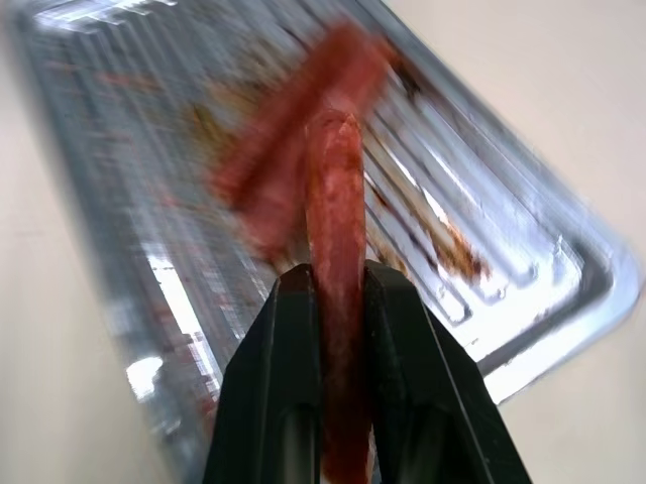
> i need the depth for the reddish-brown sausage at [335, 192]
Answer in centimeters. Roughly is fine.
9 centimeters
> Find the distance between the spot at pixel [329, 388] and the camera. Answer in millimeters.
76 millimeters
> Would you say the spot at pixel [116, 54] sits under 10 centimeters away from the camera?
no
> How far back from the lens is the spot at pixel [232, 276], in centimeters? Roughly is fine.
14 centimeters
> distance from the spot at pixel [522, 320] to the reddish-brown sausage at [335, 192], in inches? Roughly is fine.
3 inches
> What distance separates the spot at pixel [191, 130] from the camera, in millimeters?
175 millimeters
